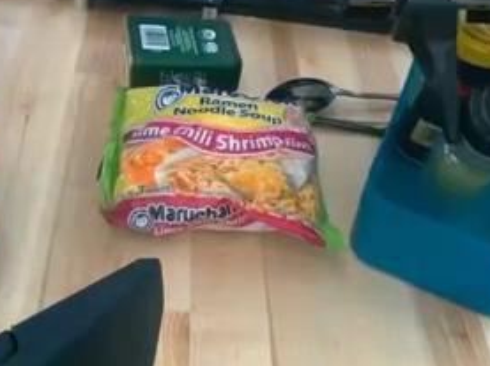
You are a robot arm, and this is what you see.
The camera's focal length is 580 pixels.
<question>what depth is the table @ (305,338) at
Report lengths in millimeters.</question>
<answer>approximately 322 mm</answer>
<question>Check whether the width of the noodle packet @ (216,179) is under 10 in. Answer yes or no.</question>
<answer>yes</answer>
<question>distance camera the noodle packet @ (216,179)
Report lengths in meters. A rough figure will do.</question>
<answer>approximately 0.33 m</answer>
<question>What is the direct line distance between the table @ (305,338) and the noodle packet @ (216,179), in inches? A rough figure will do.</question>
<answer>approximately 4 in</answer>
